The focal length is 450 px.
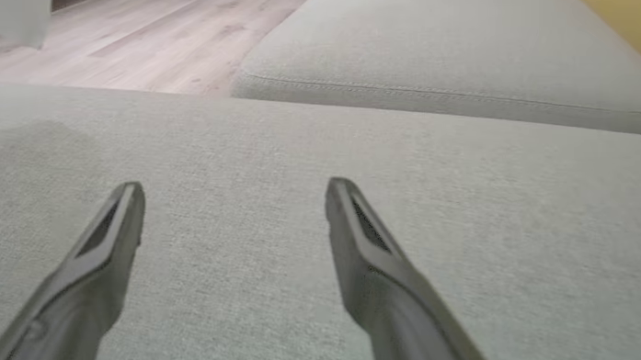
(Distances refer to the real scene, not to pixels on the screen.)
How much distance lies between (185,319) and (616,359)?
180 millimetres

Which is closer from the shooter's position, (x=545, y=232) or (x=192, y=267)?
(x=192, y=267)

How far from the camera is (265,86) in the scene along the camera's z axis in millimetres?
610

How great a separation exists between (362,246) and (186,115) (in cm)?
34.1

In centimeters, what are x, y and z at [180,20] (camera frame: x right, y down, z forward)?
(-70.9, -82.1, 220.0)

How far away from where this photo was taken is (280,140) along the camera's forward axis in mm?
350

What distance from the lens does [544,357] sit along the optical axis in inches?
8.11

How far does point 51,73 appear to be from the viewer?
1.56m

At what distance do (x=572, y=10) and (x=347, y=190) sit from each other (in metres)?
0.88

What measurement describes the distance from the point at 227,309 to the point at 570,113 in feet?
1.60

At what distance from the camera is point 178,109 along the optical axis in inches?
16.14

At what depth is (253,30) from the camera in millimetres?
2040

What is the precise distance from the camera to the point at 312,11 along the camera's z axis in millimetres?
816

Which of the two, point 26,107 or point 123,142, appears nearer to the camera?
point 123,142

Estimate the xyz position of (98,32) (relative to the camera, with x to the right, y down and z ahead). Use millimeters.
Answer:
(-1078, -727, 2032)

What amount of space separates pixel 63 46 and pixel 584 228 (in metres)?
2.13

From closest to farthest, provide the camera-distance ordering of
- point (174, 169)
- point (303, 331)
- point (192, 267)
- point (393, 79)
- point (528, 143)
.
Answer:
1. point (303, 331)
2. point (192, 267)
3. point (174, 169)
4. point (528, 143)
5. point (393, 79)

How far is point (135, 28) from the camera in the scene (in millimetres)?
2086

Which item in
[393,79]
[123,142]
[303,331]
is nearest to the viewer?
[303,331]

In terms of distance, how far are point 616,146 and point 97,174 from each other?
384 mm

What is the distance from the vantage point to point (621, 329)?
0.22 meters

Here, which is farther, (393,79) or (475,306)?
(393,79)

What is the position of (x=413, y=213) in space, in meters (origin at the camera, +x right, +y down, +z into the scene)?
(0.052, 0.019, 0.277)
